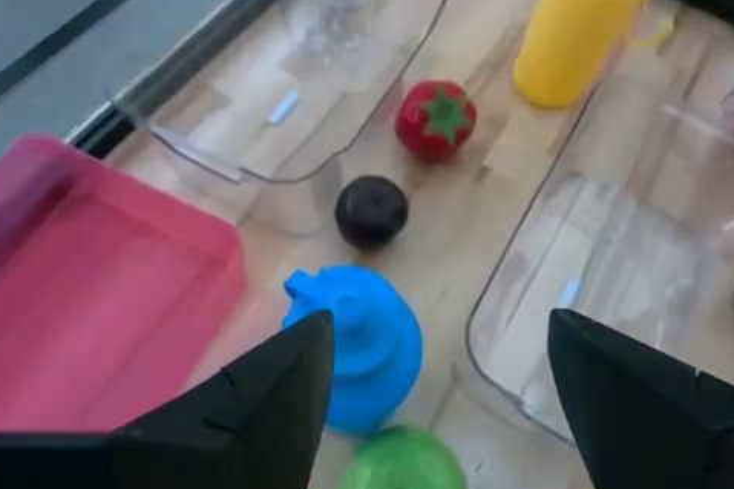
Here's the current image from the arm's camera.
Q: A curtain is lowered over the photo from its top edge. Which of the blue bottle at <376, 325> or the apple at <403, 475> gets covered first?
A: The blue bottle
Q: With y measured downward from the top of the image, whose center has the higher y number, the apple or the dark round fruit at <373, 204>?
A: The apple
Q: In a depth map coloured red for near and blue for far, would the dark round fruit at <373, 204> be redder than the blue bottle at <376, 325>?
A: No
